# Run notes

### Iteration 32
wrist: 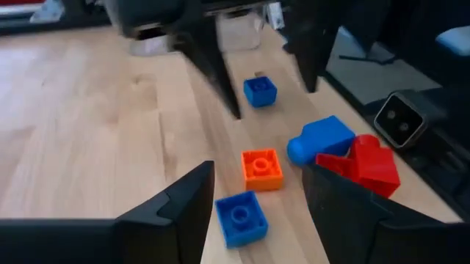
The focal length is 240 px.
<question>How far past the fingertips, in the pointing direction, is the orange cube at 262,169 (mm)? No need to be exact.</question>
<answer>96 mm</answer>

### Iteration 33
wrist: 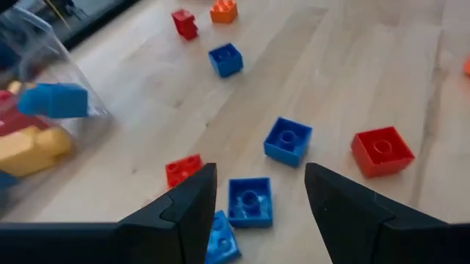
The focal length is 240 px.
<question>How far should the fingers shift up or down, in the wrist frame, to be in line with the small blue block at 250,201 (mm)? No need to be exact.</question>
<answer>54 mm down</answer>

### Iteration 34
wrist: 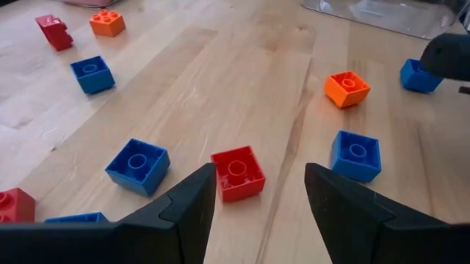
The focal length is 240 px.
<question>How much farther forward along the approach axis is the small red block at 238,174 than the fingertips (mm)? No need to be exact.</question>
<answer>66 mm</answer>
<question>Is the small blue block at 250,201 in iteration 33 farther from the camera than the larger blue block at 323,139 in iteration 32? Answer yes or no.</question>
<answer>no</answer>
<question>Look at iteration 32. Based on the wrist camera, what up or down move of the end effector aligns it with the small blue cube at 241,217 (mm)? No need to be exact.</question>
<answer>68 mm down</answer>
